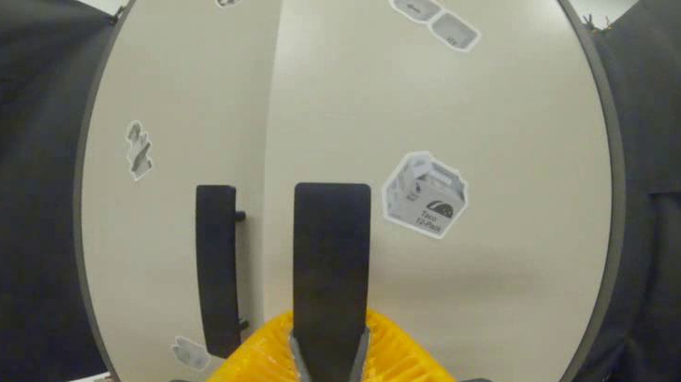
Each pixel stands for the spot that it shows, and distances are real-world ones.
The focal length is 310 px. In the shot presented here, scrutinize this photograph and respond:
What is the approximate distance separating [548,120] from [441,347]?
171 millimetres

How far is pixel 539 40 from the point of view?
15.3cm

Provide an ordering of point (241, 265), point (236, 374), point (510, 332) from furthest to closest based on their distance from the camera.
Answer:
1. point (241, 265)
2. point (510, 332)
3. point (236, 374)

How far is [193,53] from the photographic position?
23.4 centimetres

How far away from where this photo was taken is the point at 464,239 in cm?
15.1

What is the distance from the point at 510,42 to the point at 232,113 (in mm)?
216

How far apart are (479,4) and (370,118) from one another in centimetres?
13.4

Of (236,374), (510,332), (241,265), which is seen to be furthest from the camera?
(241,265)

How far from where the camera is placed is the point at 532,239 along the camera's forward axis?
149mm

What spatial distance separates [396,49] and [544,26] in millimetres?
130

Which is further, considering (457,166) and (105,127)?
(105,127)

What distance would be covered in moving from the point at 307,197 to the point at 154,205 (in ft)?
0.617

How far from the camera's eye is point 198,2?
0.240m

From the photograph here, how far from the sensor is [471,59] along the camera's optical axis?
0.154m

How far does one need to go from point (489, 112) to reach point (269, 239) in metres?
0.150

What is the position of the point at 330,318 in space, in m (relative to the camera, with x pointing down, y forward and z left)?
(0.061, 0.114, 0.004)

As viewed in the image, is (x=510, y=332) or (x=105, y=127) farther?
(x=105, y=127)

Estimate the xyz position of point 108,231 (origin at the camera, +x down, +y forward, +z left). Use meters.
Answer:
(0.047, 0.237, 0.238)

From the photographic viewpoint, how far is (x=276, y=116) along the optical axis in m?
0.161

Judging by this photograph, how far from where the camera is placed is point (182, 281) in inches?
8.79

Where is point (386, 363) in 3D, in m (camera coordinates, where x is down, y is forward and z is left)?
(0.066, 0.085, -0.016)

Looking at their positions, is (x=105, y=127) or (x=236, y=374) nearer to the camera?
(x=236, y=374)

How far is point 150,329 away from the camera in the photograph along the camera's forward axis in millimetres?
230
